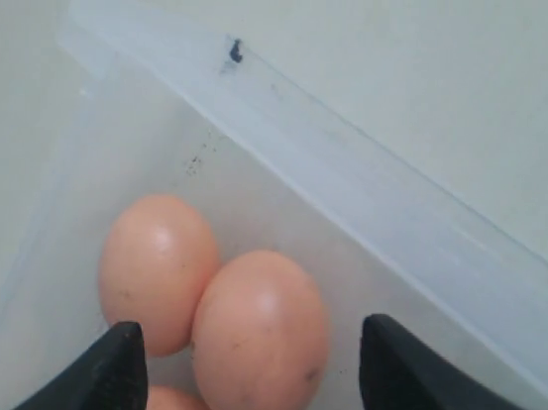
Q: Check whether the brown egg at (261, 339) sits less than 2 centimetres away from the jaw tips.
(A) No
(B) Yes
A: B
